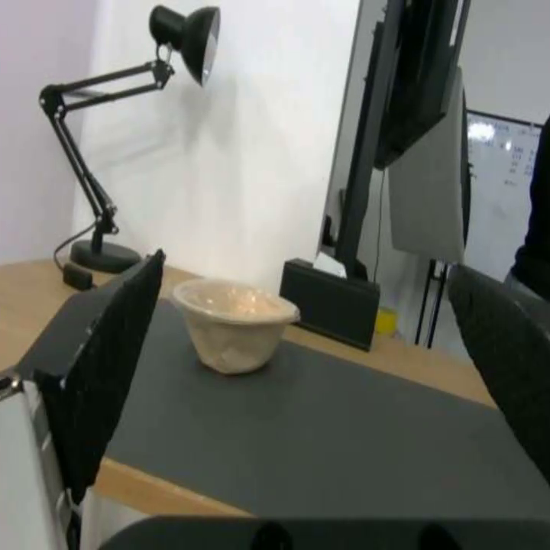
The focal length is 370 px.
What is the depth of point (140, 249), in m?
1.01
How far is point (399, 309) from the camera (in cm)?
302.7
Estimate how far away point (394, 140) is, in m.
1.06
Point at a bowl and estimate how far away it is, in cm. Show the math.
Pixel: (234, 325)
Edge pixels: (179, 307), (277, 345)
Size in pixels = sqrt((277 - 179)^2 + (345 - 307)^2) = 105 px
Actual size: about 13.4 cm
Distance = focal length * actual size / size in pixels = 370 * 13.4 / 105 = 47.2 cm
